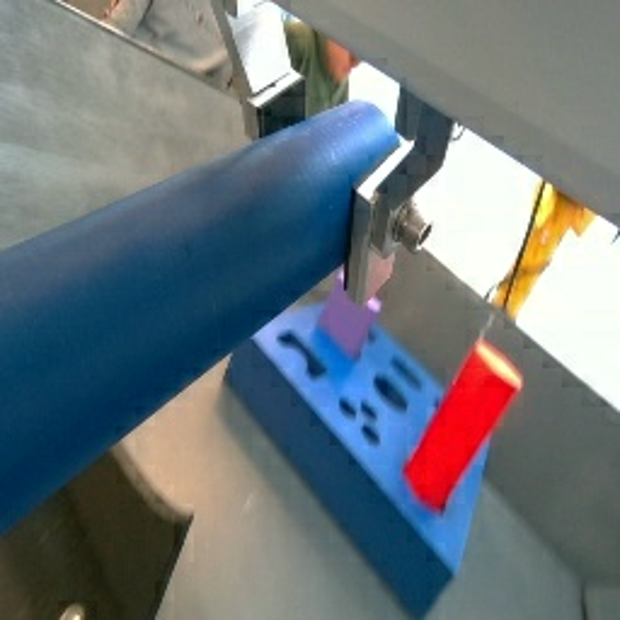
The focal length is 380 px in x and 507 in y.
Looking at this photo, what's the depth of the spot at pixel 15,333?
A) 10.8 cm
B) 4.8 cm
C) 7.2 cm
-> C
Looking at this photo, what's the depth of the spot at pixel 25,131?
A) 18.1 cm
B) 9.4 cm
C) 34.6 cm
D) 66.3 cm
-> C
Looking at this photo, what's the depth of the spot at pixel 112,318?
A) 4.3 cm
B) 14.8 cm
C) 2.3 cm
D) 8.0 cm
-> D
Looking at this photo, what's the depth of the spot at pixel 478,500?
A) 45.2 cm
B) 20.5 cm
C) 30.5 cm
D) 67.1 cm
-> A
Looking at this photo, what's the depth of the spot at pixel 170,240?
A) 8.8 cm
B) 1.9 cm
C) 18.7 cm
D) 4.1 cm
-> A
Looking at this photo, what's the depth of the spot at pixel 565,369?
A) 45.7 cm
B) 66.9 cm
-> A
